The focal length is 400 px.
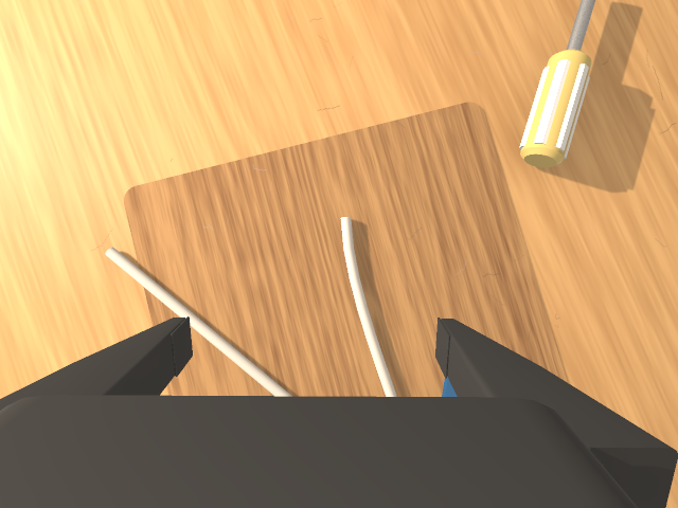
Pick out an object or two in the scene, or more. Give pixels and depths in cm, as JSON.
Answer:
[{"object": "screwdriver", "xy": [558, 98], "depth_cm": 22.8}]

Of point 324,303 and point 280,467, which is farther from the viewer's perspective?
point 324,303

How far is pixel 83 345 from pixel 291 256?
0.429ft

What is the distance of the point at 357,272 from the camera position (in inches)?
9.21

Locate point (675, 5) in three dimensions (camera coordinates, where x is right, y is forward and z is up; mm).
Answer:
(220, 261, 163)

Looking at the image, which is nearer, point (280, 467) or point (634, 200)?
point (280, 467)

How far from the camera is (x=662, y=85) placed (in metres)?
0.256

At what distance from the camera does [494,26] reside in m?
0.256

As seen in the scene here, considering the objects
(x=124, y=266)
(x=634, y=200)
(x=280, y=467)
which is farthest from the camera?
(x=634, y=200)

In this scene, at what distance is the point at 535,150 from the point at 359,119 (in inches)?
4.12

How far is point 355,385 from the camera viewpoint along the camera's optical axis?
0.233 meters

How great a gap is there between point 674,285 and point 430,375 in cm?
16.1

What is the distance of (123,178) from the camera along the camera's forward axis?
0.787ft

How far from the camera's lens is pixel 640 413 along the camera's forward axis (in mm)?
238

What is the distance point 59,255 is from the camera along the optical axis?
23.5 centimetres

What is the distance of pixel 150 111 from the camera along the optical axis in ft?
0.800

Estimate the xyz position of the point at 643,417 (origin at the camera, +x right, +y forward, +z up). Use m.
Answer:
(0.182, 0.238, -0.098)

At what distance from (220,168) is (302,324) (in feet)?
0.348
